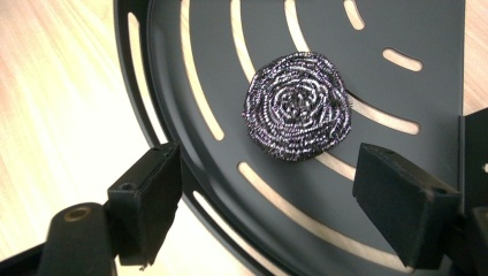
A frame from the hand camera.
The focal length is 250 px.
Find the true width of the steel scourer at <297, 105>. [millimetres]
55 millimetres
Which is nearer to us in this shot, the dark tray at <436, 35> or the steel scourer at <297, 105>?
the steel scourer
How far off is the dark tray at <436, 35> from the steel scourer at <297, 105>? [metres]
0.112 metres
